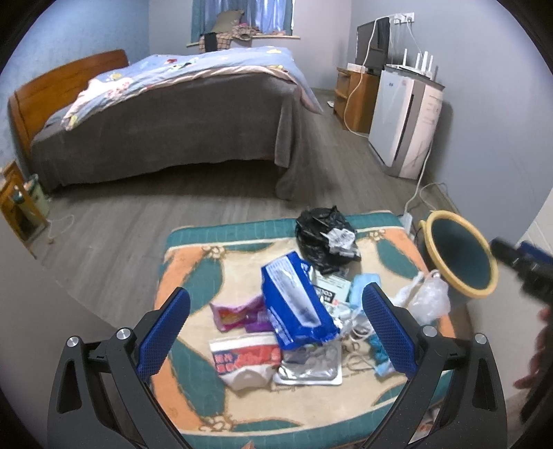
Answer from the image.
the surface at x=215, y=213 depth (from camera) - 80.2 cm
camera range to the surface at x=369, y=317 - 9.8 cm
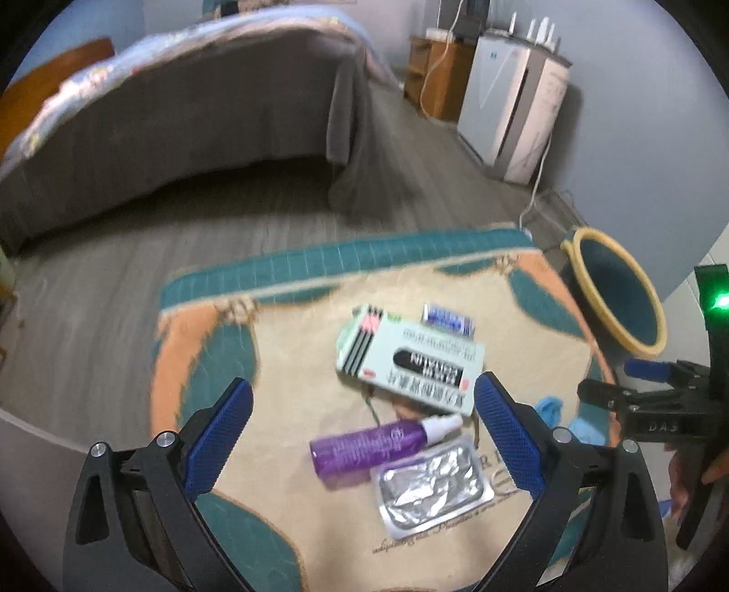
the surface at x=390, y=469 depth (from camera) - 19.6 cm
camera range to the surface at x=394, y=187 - 82.7 cm
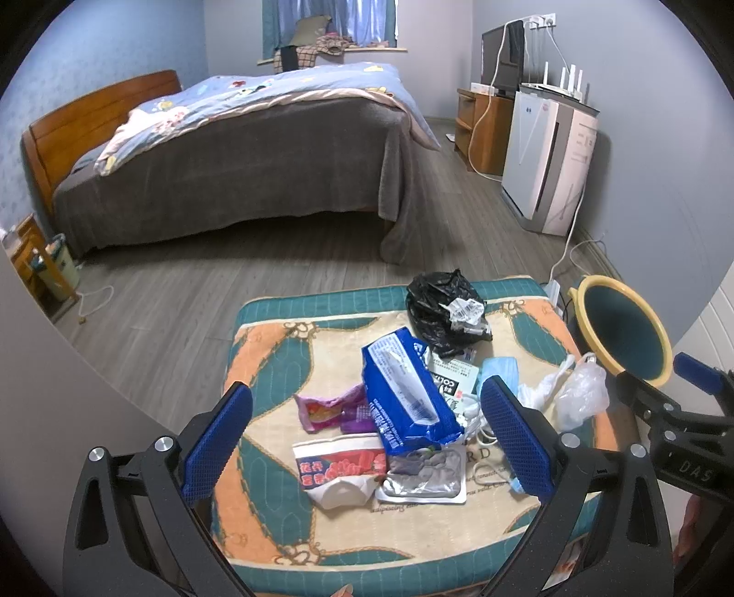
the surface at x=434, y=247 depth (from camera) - 93.2 cm
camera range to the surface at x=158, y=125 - 68.8 cm
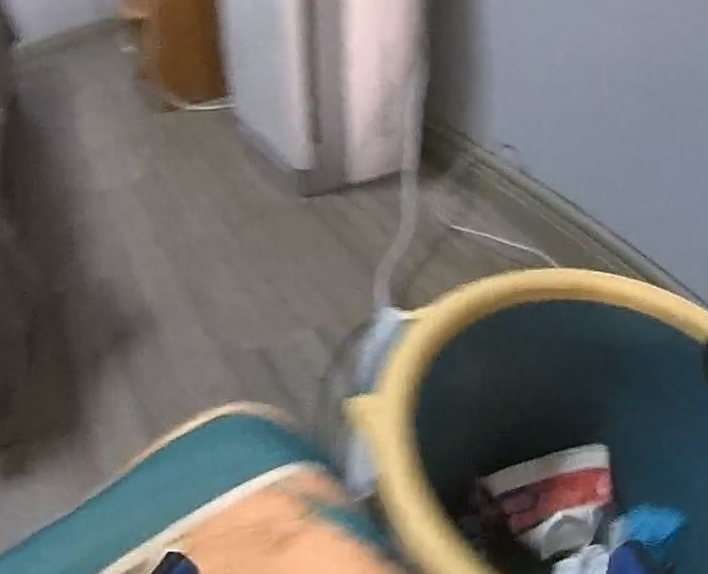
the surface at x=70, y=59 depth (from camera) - 220.2 cm
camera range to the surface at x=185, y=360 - 69.3 cm
